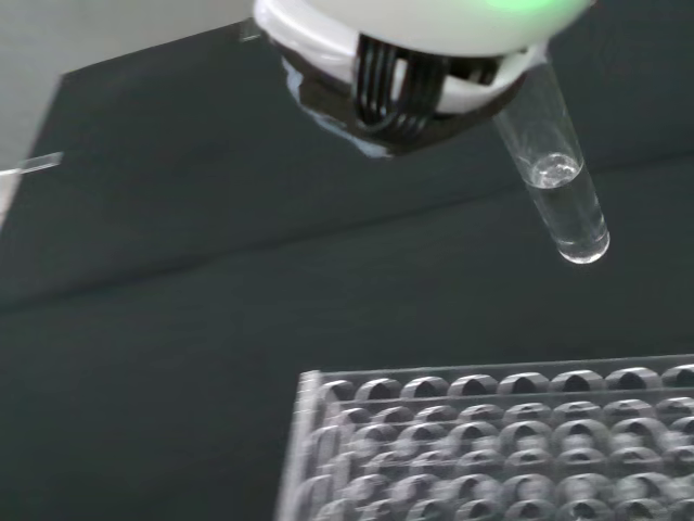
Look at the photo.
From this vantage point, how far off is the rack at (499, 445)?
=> 37.1 cm or so.
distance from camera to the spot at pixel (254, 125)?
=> Maybe 61.4 cm.
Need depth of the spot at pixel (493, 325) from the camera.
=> About 42.2 cm from the camera.
